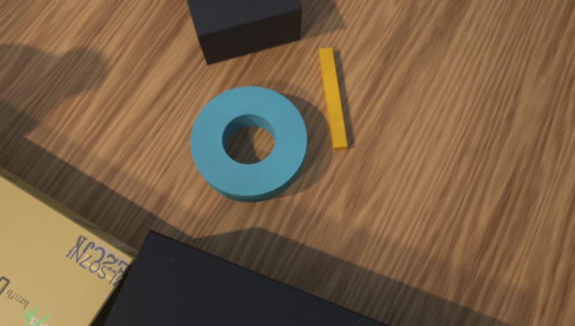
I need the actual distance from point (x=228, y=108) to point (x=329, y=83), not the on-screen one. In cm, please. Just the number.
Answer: 6.9
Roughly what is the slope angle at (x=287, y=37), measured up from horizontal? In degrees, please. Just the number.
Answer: 90
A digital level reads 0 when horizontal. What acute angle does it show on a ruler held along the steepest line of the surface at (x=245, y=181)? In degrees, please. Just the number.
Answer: 0
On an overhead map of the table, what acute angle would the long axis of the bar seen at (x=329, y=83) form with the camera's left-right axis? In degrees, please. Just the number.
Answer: 84
